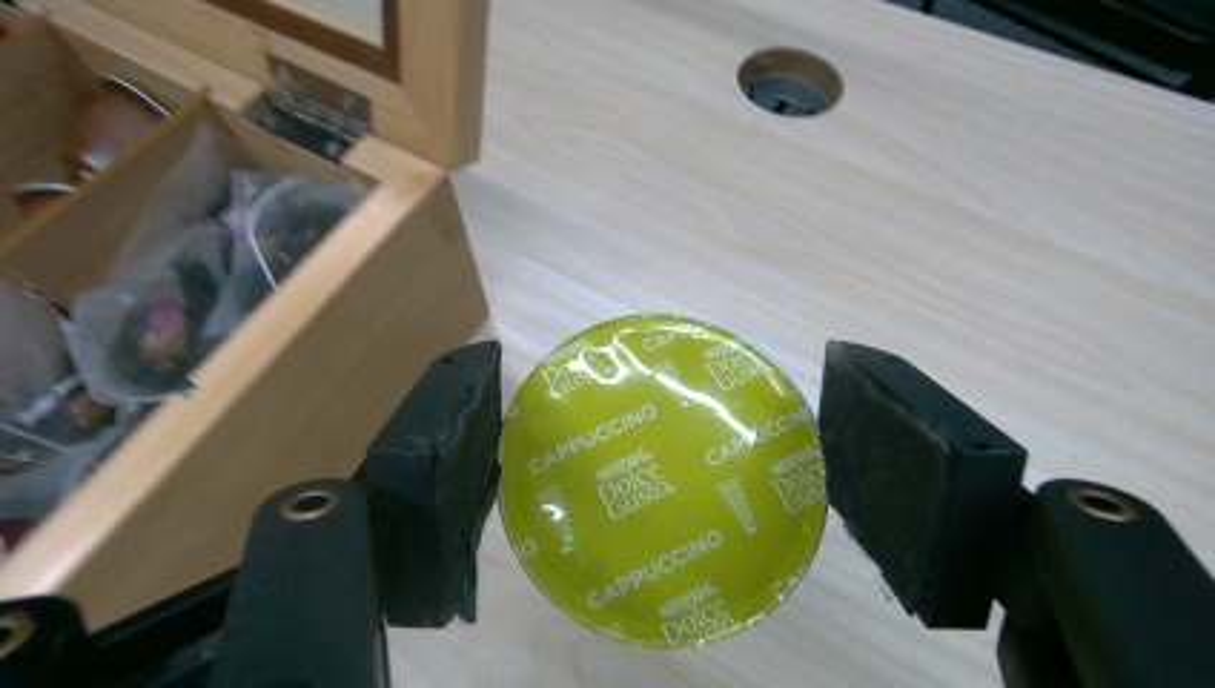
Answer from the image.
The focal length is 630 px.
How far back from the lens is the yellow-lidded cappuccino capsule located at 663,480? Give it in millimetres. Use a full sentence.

In camera coordinates, the yellow-lidded cappuccino capsule located at 663,480 has a depth of 84 mm.

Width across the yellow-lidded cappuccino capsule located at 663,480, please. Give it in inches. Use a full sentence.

The real width of the yellow-lidded cappuccino capsule located at 663,480 is roughly 1.8 in.

